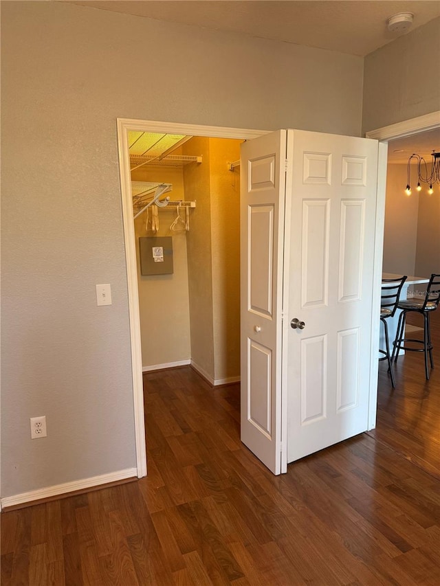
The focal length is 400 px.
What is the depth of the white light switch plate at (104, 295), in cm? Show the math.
Edge pixels: (103, 284), (103, 306)
Real size ≈ 12.9 cm
Apparent size = 306 - 284 = 22 px
Distance = focal length · real size / apparent size = 400 · 12.9 / 22 = 234.5 cm
